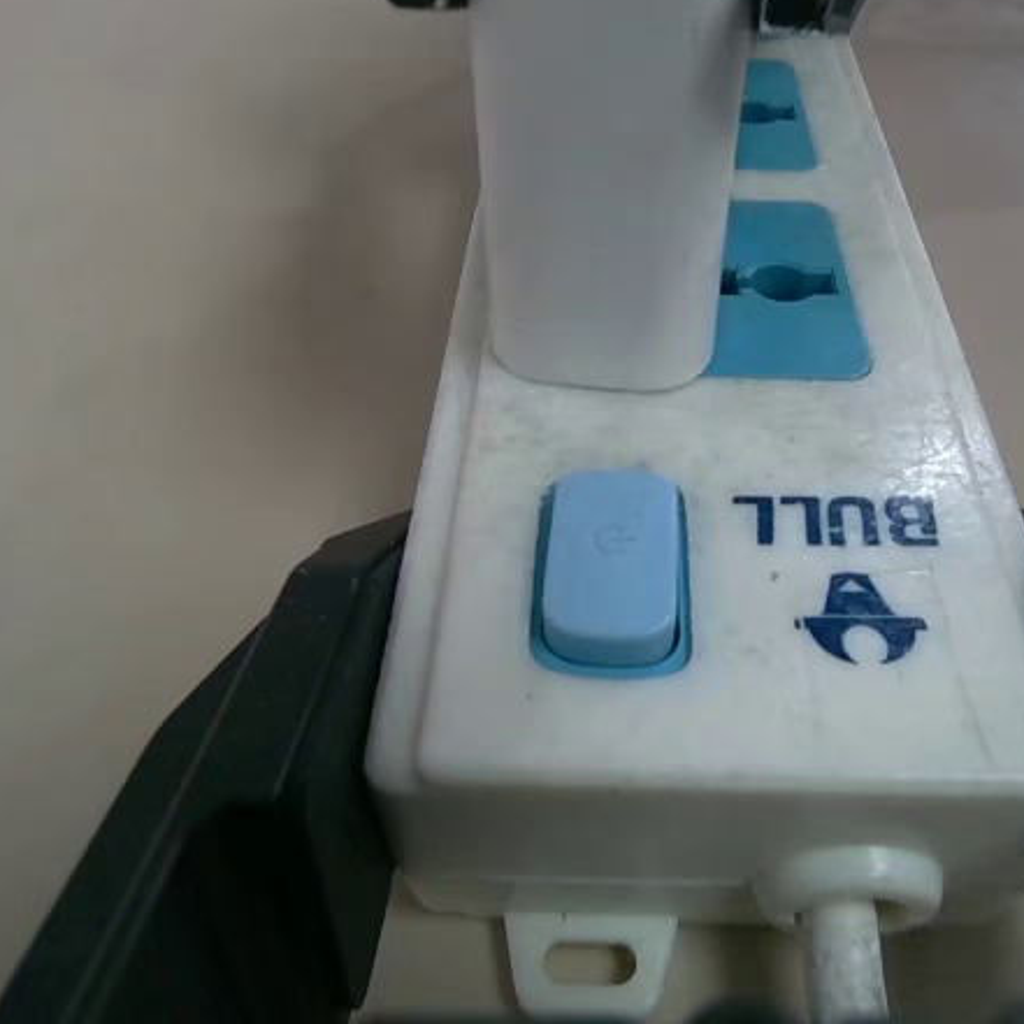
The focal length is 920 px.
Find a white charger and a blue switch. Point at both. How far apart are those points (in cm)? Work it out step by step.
White charger: at (604, 131), depth ≈ 7.3 cm
Blue switch: at (609, 572), depth ≈ 7.6 cm
Offset in the image plane ≈ 3.6 cm
Depth offset = 7.6 − 7.3 = 0.3 cm
Distance = √(offset in the image plane² + depth offset²) = √(3.6² + 0.3²) = 3.6 cm
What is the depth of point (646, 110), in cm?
7.2
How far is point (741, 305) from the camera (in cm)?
10.6
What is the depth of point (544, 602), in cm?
7.3
